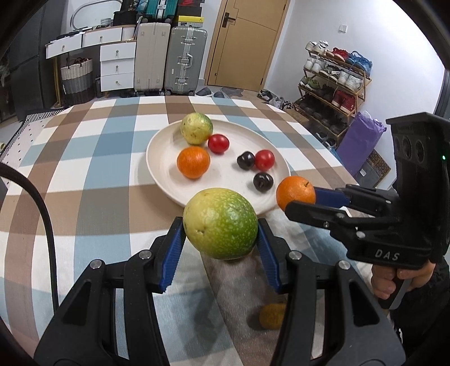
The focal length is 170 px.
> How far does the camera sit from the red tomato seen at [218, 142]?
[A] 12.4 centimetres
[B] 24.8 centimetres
[B]
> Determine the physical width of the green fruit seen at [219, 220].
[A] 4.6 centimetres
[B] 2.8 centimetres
[A]
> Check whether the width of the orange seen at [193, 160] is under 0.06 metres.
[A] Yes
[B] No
[A]
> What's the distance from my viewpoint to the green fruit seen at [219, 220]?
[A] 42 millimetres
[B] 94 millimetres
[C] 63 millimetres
[B]
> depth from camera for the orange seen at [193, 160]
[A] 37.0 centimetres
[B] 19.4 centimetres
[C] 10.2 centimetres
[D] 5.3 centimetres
[B]
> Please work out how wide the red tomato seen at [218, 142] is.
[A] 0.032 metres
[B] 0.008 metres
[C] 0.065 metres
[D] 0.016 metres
[A]
